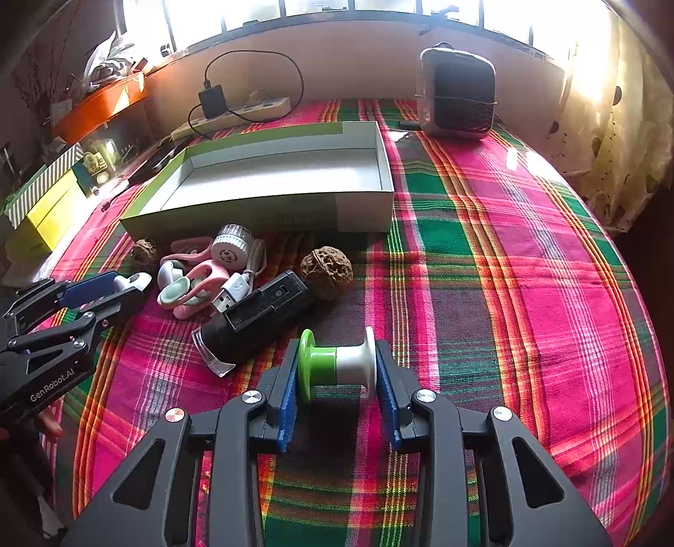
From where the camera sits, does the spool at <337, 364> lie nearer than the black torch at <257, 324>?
Yep

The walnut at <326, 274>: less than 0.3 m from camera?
Yep

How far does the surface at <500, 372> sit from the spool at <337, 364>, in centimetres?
9

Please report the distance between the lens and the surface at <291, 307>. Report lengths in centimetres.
13

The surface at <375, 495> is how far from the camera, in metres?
0.08

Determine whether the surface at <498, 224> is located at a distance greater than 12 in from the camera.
Nope

